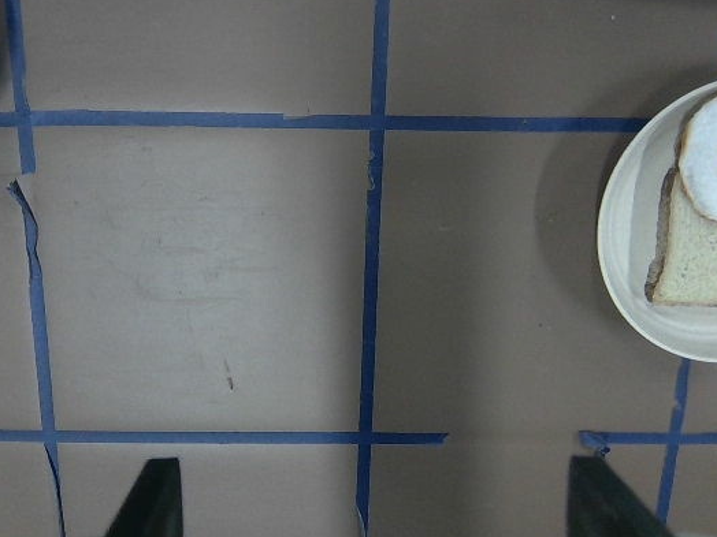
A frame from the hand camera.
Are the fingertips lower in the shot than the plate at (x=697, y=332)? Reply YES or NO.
YES.
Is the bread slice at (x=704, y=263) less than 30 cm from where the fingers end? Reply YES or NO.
NO
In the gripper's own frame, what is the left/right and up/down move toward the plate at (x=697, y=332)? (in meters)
Go 0.260 m to the right and 0.040 m down.
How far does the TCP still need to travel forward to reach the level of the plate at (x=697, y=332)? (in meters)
About 0.300 m, forward only.
